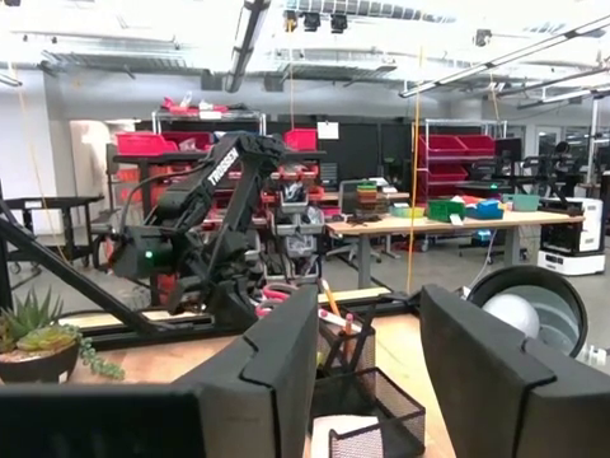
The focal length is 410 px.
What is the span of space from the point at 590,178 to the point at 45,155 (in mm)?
6031

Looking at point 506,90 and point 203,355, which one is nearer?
point 203,355

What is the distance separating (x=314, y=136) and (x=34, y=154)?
4.060 meters

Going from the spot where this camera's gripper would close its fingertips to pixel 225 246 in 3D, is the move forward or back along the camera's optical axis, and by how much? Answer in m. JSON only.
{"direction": "forward", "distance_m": 0.518}

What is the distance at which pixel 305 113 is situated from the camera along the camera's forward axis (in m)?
5.233

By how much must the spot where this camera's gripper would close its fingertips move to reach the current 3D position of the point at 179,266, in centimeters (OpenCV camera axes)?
(-20.5, 3.8, 52.7)

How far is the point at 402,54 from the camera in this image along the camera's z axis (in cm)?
489.7

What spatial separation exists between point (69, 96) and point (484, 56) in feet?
16.595

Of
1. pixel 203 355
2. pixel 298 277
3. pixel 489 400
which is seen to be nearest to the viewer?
pixel 489 400

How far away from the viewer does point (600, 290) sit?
3.384 m

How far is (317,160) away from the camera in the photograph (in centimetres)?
240.6

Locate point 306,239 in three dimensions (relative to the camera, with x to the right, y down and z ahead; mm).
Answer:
(14, 62, 2365)

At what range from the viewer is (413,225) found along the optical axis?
2471 mm

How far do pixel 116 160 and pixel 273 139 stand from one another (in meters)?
1.941

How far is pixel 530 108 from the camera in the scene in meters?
5.327

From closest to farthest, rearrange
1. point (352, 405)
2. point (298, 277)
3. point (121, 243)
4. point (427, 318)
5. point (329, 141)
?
point (427, 318), point (352, 405), point (121, 243), point (298, 277), point (329, 141)

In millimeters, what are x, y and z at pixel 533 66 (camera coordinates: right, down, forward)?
(2944, -2091, 5137)

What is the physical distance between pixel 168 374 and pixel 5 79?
18.274 ft

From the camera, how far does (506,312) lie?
1.271ft

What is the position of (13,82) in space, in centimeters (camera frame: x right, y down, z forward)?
(-331.1, -167.0, 483.8)

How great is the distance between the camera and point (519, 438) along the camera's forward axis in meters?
0.059

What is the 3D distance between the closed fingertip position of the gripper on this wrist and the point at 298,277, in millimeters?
2285

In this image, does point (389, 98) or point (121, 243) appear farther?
point (389, 98)

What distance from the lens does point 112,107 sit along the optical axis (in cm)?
510.7

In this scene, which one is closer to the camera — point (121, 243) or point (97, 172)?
point (121, 243)

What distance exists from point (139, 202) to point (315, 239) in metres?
1.090

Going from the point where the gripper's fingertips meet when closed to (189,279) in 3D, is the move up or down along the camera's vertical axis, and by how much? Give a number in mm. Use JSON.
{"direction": "down", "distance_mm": 51}
